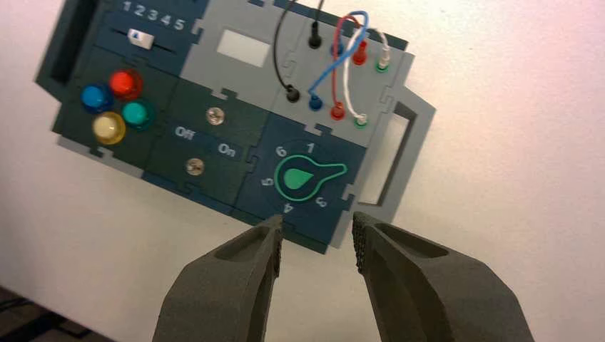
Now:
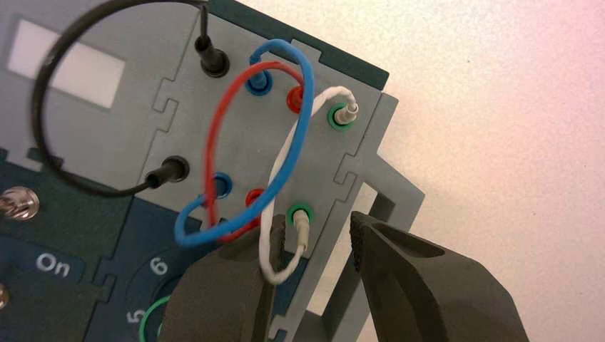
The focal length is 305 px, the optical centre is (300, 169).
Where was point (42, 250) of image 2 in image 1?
[222, 141]
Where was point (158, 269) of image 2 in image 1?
[281, 153]
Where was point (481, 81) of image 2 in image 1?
[482, 61]
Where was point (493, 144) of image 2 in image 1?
[497, 103]
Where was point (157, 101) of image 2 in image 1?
[285, 62]
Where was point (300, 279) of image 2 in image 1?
[361, 160]
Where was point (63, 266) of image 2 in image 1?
[232, 151]
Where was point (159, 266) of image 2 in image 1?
[281, 151]
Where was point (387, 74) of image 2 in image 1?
[407, 42]
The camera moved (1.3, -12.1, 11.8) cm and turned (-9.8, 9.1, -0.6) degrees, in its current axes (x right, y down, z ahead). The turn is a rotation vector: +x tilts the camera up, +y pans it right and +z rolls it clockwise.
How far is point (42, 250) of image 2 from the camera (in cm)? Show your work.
Same point in image 1: (222, 141)
Lens distortion: small
Corrected for the turn = (222, 141) rotated by (9.8, -9.1, 0.6) degrees = (165, 83)
Parallax in y = 83 − 250 = -167 px
Pixels from centre = 83 − 169 = -86 px
Depth = (focal length × move down − pixels from centre × move ahead) / parallax = (305 × (-12.1) − (-86) × 11.8) / (-167) = (-3690.5 − (-1014.8)) / (-167) = -2675.7 / (-167) = 16.0 cm
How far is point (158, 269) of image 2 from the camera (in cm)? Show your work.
Same point in image 1: (281, 153)
Lens distortion: small
Corrected for the turn = (281, 153) rotated by (9.8, -9.1, 0.6) degrees = (231, 98)
Parallax in y = 98 − 269 = -171 px
Pixels from centre = 98 − 169 = -71 px
Depth = (focal length × move down − pixels from centre × move ahead) / parallax = (305 × (-12.1) − (-71) × 11.8) / (-171) = (-3690.5 − (-837.8)) / (-171) = -2852.7 / (-171) = 16.7 cm
